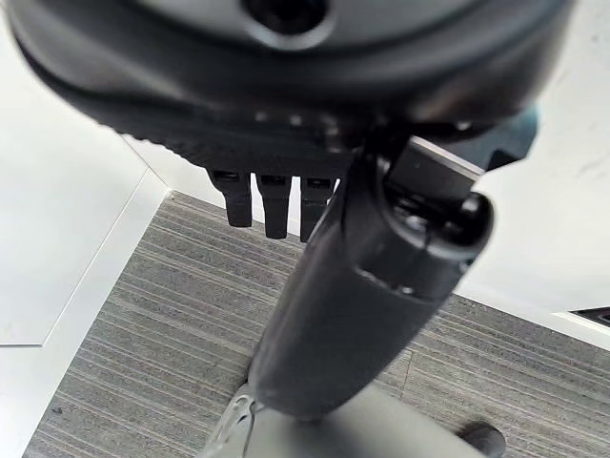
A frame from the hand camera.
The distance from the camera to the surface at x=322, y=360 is 7 cm.
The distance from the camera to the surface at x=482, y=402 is 59 cm.
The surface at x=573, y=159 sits 19 cm from the camera.
